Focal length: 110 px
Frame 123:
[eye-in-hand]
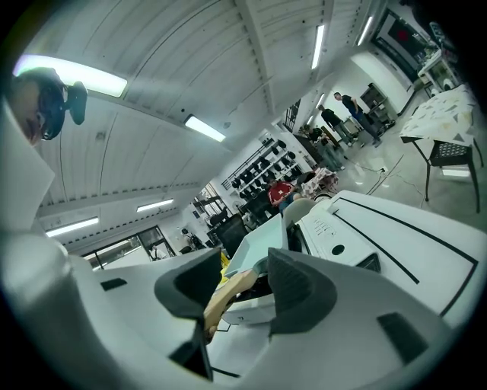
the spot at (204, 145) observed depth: 8.9 feet
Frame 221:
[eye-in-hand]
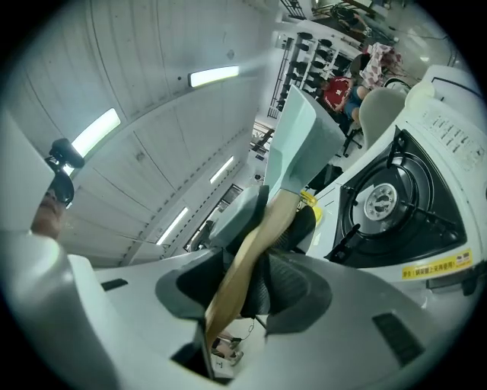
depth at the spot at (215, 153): 10.7 feet
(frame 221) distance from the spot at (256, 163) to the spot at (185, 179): 9.4 feet
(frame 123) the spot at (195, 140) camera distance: 7.9 feet
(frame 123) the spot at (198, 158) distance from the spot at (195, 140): 2.3 feet
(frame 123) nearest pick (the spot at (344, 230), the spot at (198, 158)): The spot at (344, 230)
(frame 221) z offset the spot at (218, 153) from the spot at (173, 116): 5.9 feet
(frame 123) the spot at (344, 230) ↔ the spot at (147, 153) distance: 8.7 feet
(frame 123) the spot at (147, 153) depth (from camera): 5.6 feet
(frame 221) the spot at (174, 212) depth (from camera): 9.6 feet
